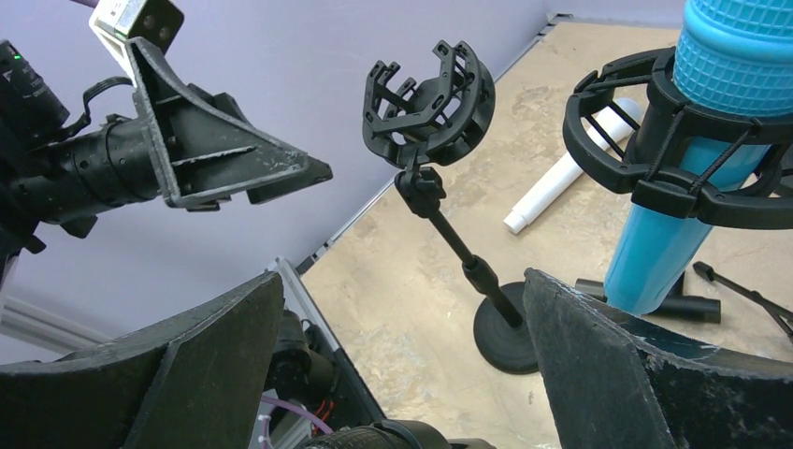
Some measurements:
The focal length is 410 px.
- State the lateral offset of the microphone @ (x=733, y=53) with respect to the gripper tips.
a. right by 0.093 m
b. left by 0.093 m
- a. right by 0.093 m
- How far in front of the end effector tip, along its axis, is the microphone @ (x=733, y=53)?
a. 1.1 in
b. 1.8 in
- a. 1.1 in
